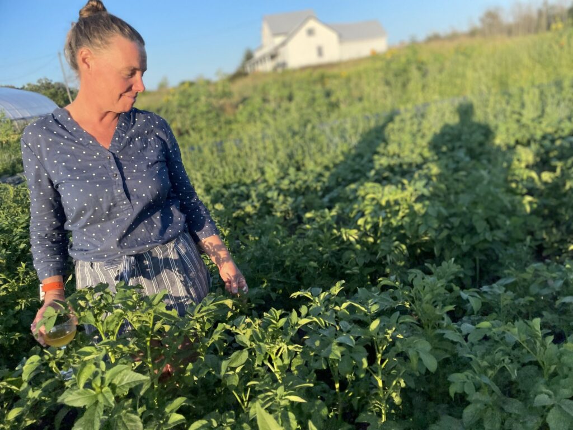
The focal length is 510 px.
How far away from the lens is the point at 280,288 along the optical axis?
2.68 metres

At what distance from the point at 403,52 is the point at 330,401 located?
47.8ft

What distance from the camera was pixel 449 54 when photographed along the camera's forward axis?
15797mm

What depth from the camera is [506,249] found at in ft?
11.0

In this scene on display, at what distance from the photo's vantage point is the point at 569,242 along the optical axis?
3.76 metres

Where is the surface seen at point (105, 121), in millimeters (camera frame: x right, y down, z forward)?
(-648, -334, 1816)

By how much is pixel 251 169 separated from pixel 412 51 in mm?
9900

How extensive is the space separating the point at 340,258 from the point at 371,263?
0.24 m

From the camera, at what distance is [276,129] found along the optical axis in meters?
9.32

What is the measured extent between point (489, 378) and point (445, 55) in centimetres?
1547

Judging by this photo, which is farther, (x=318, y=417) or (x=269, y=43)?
(x=269, y=43)

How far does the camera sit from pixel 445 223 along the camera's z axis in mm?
3297

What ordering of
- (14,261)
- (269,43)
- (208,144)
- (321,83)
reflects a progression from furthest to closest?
(269,43), (321,83), (208,144), (14,261)

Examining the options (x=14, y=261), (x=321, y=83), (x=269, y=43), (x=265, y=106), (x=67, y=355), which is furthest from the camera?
(x=269, y=43)

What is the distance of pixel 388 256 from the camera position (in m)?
2.93

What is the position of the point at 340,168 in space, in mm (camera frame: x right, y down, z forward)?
(565, -483, 5309)

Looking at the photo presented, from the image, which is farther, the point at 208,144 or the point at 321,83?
the point at 321,83

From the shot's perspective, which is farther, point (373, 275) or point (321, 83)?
point (321, 83)

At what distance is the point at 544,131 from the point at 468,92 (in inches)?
254

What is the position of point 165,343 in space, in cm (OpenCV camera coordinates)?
(-37, 40, 157)

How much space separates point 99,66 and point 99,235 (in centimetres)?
58

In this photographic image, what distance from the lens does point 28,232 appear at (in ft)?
8.90

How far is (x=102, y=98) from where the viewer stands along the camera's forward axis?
1.75 m
